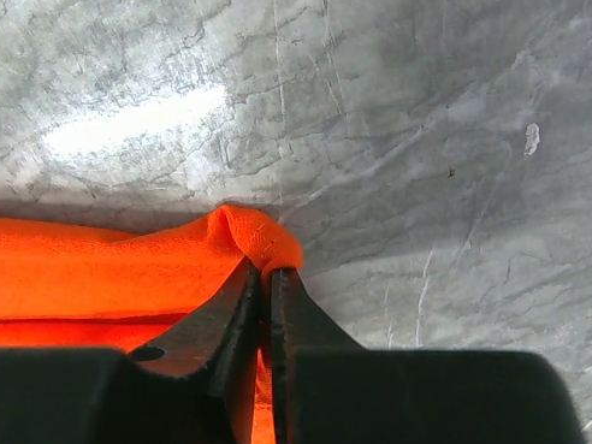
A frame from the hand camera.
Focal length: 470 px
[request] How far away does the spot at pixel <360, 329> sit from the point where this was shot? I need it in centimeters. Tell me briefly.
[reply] 16.9 centimeters from the camera.
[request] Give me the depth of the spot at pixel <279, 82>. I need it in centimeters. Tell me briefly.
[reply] Its depth is about 11.4 centimeters.
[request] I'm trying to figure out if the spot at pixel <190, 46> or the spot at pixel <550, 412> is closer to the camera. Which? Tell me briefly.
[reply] The spot at pixel <550, 412>.
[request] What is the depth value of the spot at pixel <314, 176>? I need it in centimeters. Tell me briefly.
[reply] Roughly 13.0 centimeters from the viewpoint.
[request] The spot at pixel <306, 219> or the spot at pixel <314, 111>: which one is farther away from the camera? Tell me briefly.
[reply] The farther one is the spot at pixel <306, 219>.
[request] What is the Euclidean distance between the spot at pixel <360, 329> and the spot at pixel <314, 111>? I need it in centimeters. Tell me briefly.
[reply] It's about 8.5 centimeters.
